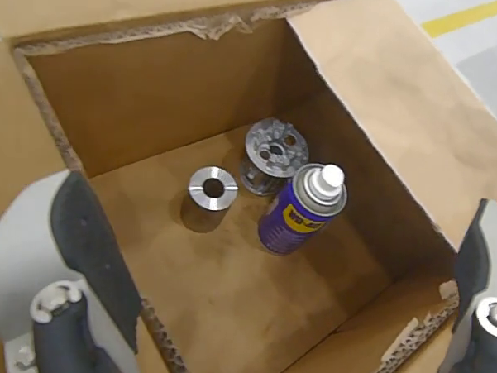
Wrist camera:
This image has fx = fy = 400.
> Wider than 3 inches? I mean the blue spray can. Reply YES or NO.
NO.
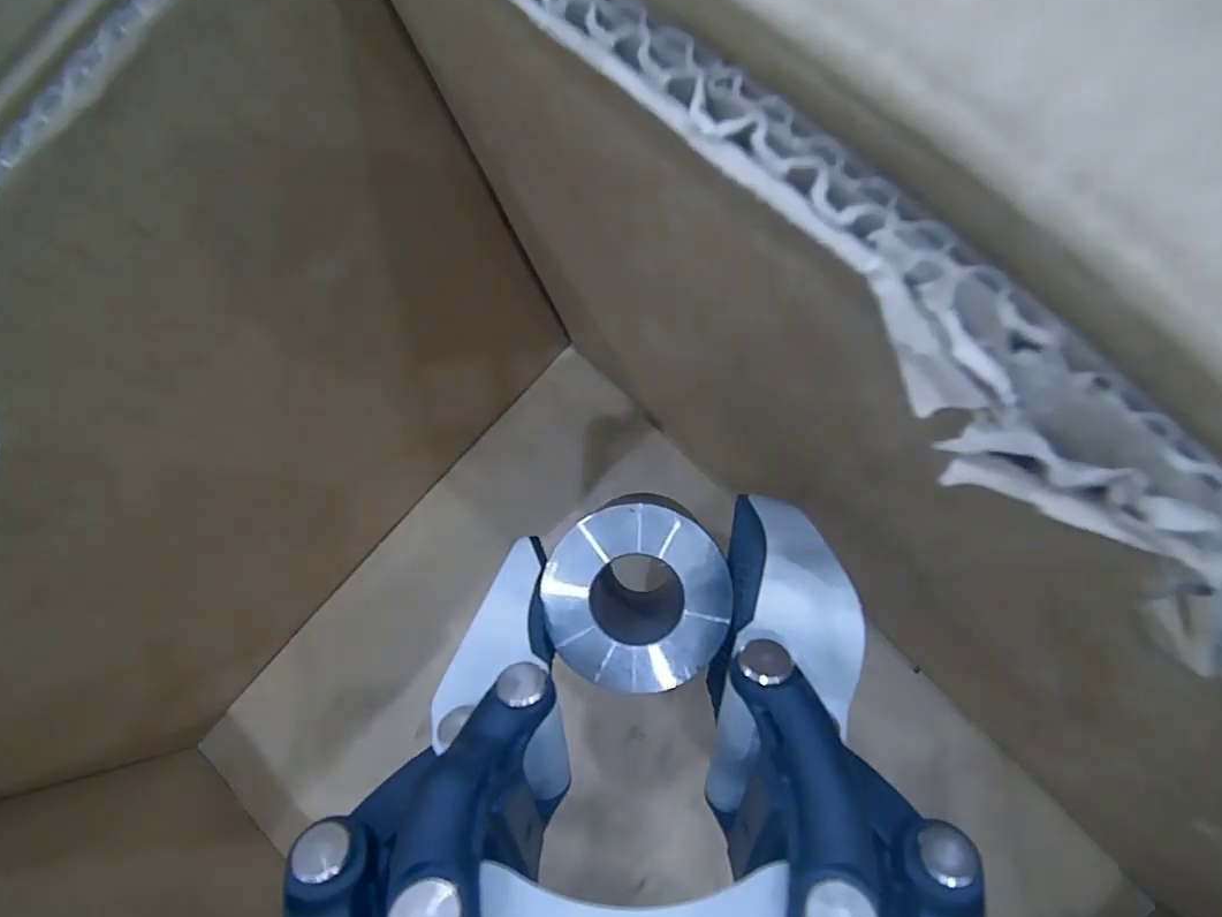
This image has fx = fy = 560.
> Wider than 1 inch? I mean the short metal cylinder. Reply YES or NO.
YES.
